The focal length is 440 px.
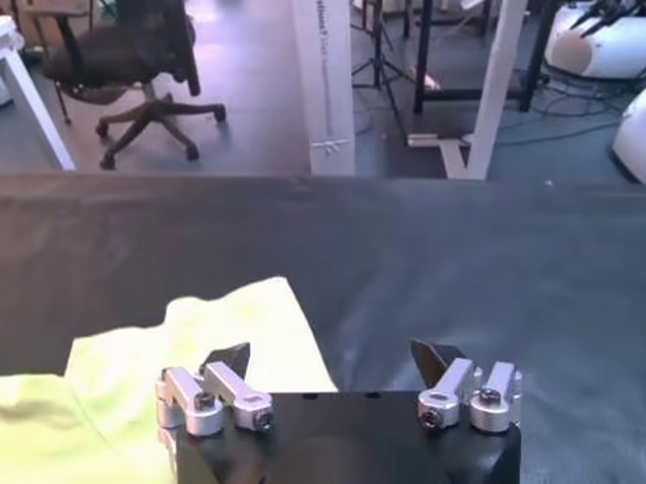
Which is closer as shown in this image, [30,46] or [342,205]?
[342,205]

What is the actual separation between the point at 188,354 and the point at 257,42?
121.76 inches

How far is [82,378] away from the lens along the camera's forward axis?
264 millimetres

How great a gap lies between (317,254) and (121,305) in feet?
0.488

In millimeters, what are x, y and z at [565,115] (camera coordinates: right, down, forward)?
(1112, -583, 2016)

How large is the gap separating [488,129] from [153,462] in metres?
1.318

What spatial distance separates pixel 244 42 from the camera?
9.830 feet

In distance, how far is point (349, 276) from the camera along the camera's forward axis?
31.7 centimetres

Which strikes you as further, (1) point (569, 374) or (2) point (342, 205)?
(2) point (342, 205)

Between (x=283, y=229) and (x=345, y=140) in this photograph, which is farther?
(x=345, y=140)

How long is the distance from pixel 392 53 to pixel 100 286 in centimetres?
262.6

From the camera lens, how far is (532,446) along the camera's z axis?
226 millimetres

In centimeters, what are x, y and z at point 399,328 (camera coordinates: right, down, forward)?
(5.0, 5.6, 28.3)

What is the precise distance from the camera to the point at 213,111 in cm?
215.6

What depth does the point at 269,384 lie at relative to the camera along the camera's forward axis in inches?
10.08

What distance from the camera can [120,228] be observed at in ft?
1.214

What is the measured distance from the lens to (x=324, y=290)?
309 mm

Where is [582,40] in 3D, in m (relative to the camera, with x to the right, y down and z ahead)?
(1.255, -0.977, 2.128)

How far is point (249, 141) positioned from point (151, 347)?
188.6 centimetres

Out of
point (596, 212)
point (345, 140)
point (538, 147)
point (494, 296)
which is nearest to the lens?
point (494, 296)

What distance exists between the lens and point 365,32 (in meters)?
3.012

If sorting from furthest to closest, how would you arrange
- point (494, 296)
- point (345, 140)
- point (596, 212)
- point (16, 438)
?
point (345, 140) → point (596, 212) → point (494, 296) → point (16, 438)

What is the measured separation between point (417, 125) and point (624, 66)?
109.7 centimetres
